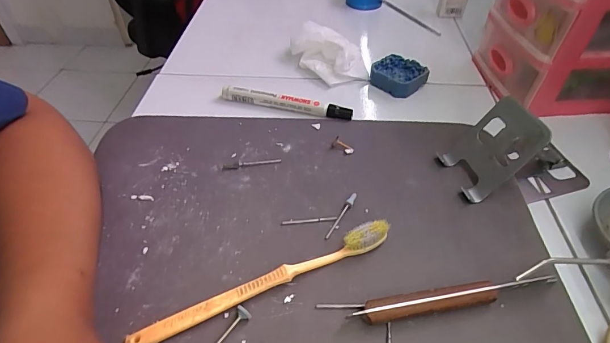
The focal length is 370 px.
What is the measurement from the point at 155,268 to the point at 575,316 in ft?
0.956

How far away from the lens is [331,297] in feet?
0.823

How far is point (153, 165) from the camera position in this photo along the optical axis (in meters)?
0.341

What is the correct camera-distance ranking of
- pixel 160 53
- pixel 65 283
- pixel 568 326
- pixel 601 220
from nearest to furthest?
1. pixel 65 283
2. pixel 568 326
3. pixel 601 220
4. pixel 160 53

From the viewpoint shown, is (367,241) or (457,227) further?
(457,227)

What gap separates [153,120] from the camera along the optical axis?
1.281 ft

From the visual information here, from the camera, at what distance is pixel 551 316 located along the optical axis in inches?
9.55

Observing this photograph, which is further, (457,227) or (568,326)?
(457,227)

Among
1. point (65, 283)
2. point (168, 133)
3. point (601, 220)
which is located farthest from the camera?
point (168, 133)

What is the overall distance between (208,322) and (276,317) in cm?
4.4

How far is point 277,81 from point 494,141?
25.4 cm

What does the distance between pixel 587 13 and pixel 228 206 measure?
34.9 centimetres

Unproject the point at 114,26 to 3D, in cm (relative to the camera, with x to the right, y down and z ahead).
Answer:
(-96.7, -73.6, 192.4)

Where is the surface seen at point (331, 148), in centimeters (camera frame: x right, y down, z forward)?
(2.6, -2.2, 35.5)

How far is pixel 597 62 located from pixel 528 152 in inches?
6.15

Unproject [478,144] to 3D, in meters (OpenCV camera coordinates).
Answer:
(0.154, -0.024, 0.323)

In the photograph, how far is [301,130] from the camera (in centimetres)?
37.6

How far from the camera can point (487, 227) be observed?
11.50 inches

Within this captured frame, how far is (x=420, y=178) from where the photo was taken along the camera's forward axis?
0.330m

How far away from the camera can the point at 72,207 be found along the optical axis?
226 millimetres

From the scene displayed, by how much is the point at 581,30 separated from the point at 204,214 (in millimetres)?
368

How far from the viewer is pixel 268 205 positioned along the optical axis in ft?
1.013

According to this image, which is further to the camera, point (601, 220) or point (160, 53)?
point (160, 53)
